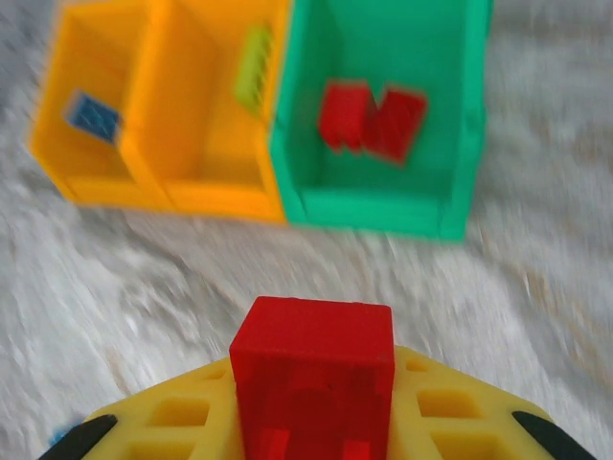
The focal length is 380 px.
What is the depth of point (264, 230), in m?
0.317
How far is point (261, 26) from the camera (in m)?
0.316
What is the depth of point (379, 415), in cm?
6.7
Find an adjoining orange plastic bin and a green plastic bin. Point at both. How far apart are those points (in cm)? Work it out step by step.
Adjoining orange plastic bin: at (158, 59), depth ≈ 29.0 cm
Green plastic bin: at (424, 45), depth ≈ 28.9 cm
Difference across the image ≈ 20.8 cm
Depth difference = 29.0 − 28.9 = 0.1 cm
Total distance = √(difference across the image² + depth difference²) = √(20.8² + 0.1²) = 20.8 cm
